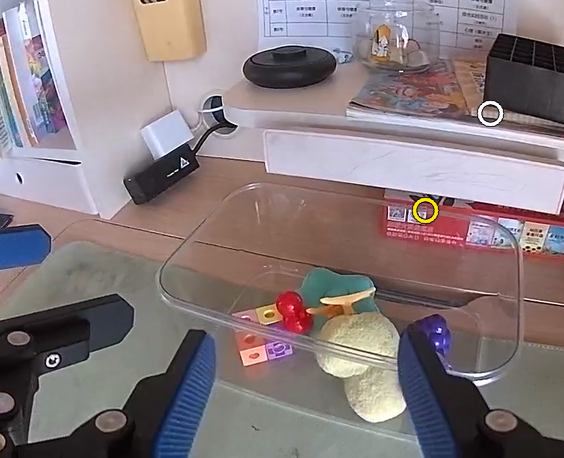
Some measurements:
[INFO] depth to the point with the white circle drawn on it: 282 mm
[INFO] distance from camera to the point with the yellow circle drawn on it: 404 mm
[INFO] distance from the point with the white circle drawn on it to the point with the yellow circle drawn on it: 140 mm
